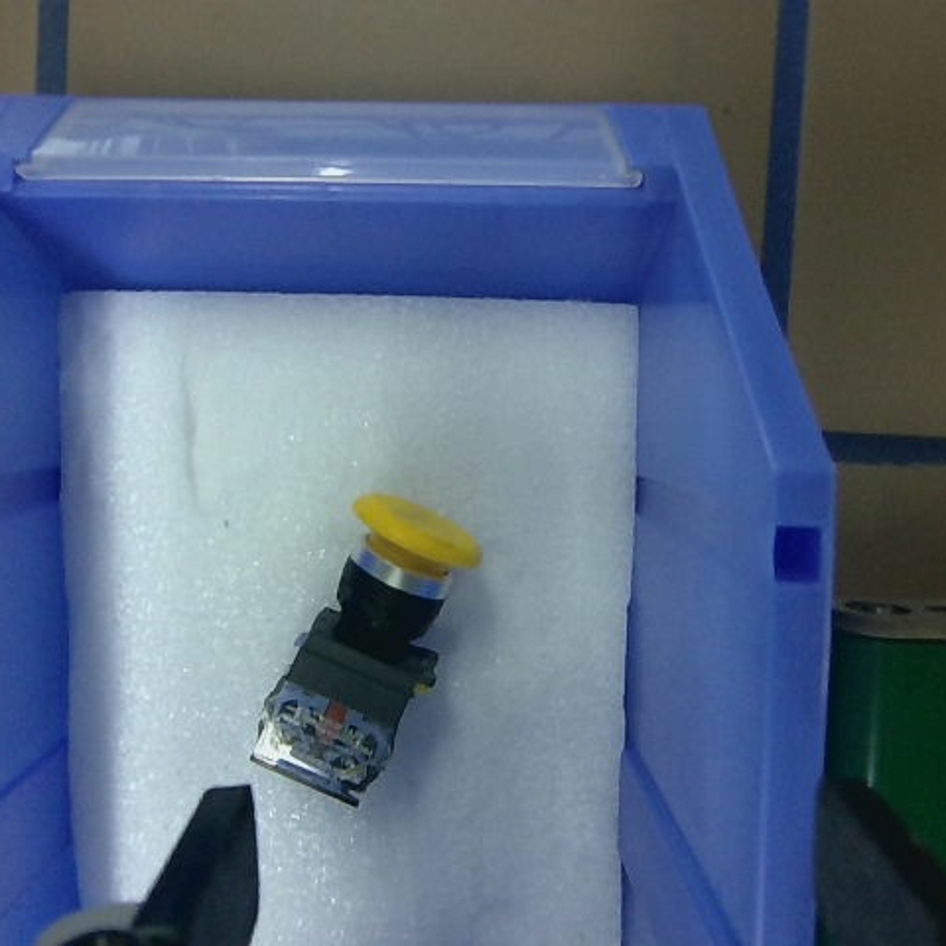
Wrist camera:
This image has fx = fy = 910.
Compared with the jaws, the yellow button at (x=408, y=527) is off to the left.
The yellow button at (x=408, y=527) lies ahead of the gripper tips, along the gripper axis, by 3.3 in.
